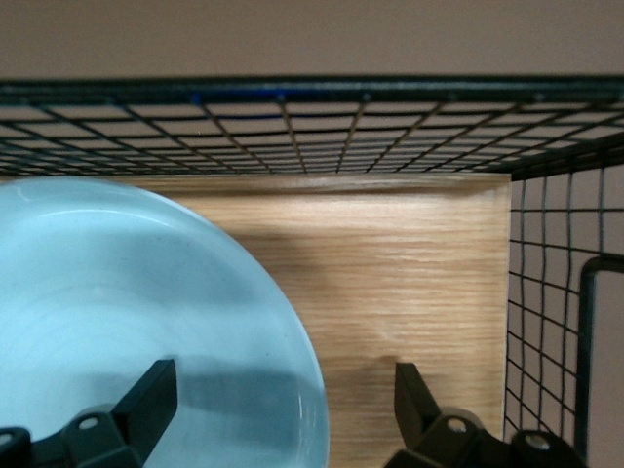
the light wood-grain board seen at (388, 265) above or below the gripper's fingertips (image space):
Above.
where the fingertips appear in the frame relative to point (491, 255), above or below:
Below.
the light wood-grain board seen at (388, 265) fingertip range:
6.3 cm.
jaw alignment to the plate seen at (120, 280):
6.6 cm left and 4.3 cm up.
